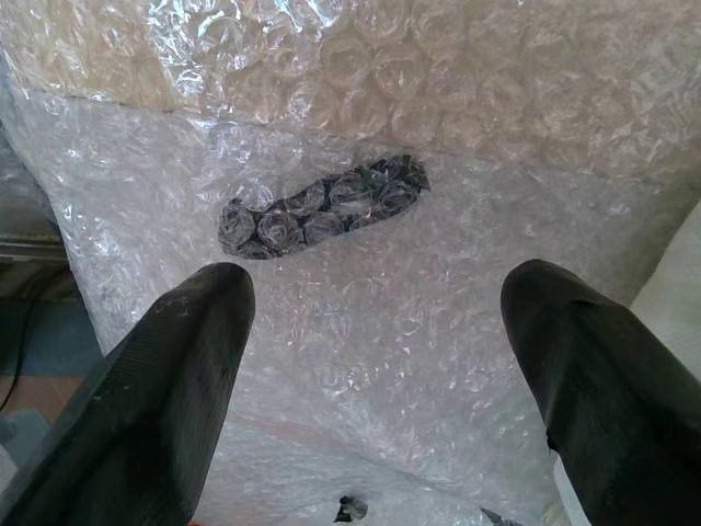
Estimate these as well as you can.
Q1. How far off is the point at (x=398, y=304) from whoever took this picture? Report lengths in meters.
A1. 0.14 m.

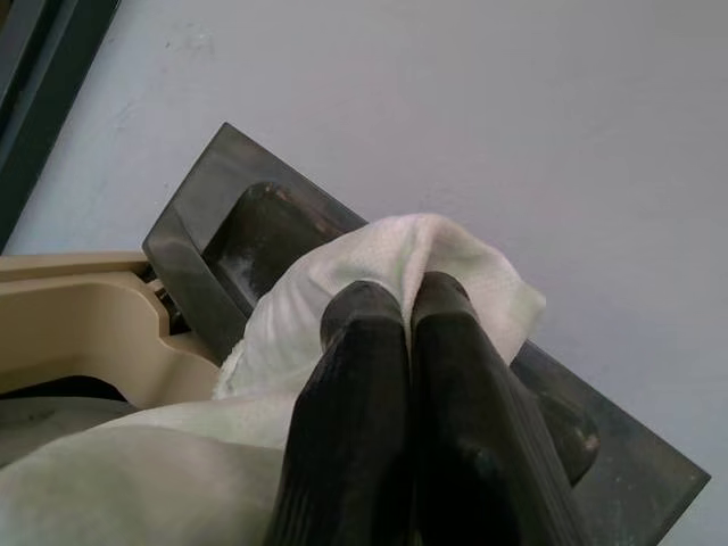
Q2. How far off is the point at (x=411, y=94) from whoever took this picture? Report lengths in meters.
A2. 0.45 m.

